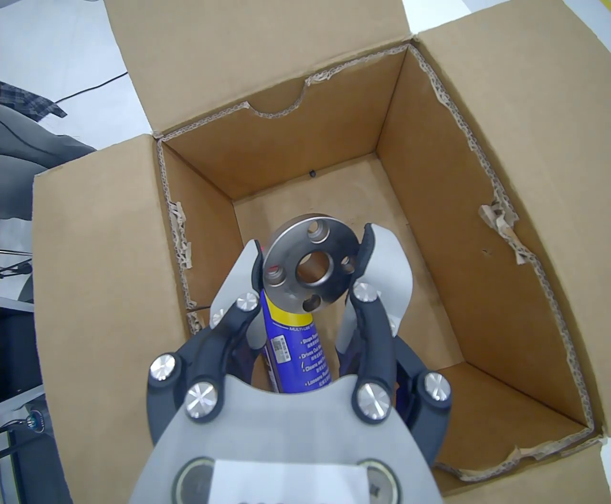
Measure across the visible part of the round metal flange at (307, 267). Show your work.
Physical size ≈ 5.7 cm
Edges: (292, 313), (325, 215)
Size in pixels = √((325 - 292)² + (313 - 215)²) = 103 px
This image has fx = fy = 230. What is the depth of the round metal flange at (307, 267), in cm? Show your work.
Distance = focal length · physical size / size in pixels = 230 · 5.7 / 103 = 12.7 cm
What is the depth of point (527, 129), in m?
0.137
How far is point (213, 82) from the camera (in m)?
0.176
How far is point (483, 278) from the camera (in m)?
0.184
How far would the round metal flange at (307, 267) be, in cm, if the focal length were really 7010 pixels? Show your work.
Distance = focal length · physical size / size in pixels = 7010 · 5.7 / 103 = 387.9 cm
